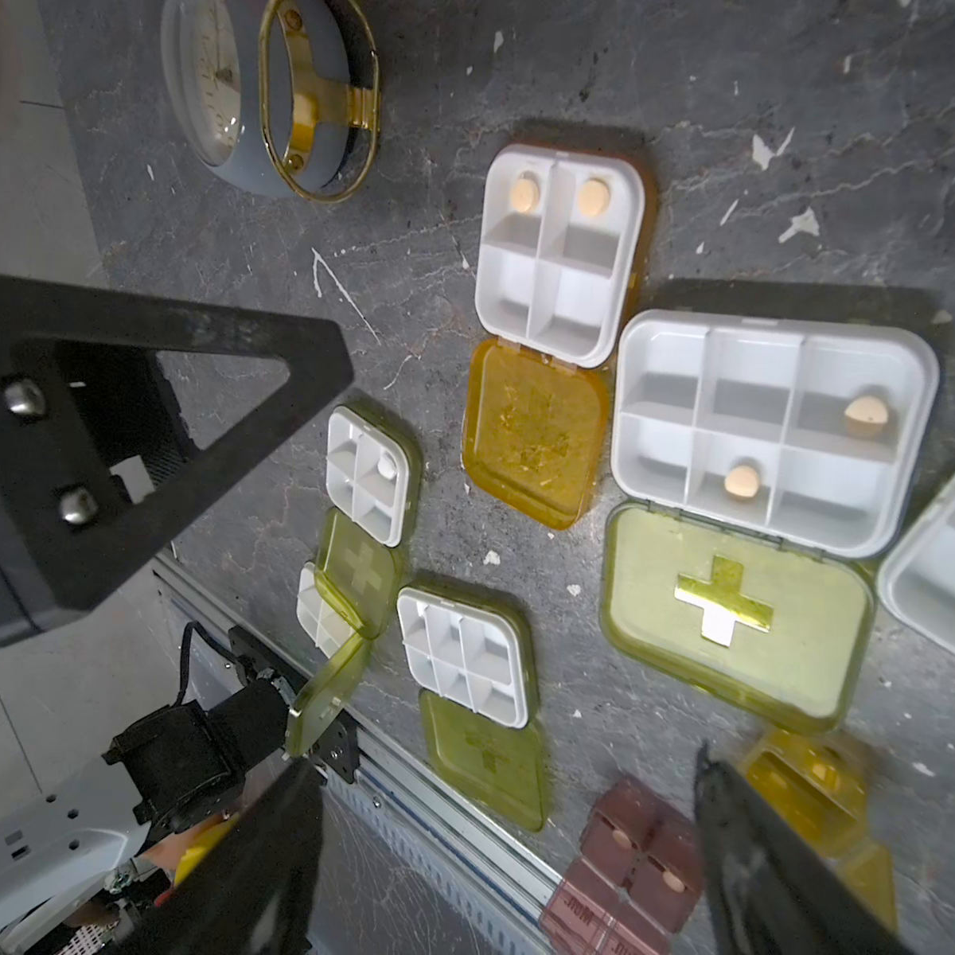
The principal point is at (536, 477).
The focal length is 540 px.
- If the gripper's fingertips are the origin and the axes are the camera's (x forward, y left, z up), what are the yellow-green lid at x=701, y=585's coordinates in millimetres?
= (128, -76, 9)
